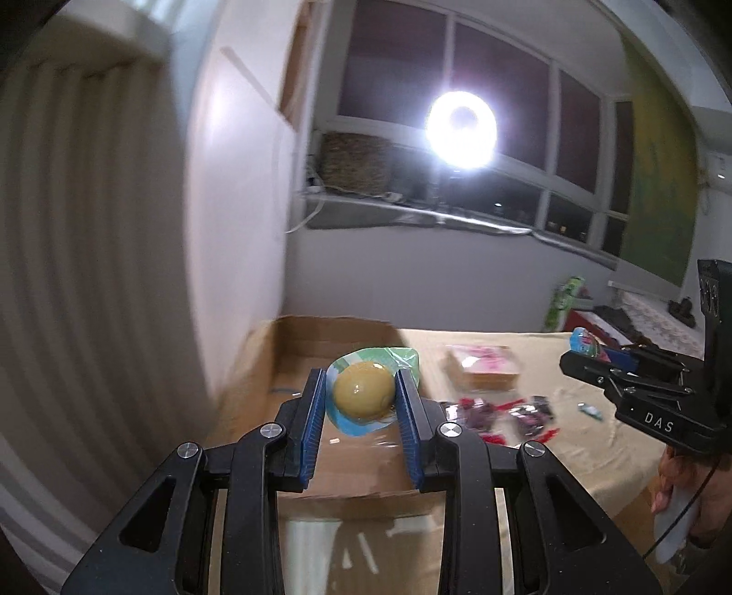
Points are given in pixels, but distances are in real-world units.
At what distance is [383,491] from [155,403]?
26.5 centimetres

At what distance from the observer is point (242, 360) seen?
36.5cm

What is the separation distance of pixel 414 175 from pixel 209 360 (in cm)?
149.9

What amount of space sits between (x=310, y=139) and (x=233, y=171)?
1237 mm

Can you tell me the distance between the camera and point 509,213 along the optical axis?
63.08 inches

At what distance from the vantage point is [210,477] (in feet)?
0.192

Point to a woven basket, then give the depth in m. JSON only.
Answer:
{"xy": [357, 160], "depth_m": 1.336}

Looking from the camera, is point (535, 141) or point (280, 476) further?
point (535, 141)

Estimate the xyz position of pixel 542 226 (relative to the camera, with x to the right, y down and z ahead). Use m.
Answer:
(1.288, -0.557, 1.642)

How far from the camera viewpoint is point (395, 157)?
139.2 centimetres

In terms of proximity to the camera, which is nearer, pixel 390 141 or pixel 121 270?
pixel 121 270

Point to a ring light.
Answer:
[462,130]

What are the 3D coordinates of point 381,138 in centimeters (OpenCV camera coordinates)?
(10.9, -88.5, 131.4)

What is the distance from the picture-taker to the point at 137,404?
245mm

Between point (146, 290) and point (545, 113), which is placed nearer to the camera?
point (146, 290)

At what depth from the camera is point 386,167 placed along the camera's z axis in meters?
1.363

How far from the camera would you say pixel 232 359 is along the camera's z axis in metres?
0.351

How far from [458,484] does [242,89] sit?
0.379 metres

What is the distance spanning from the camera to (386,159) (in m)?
1.349
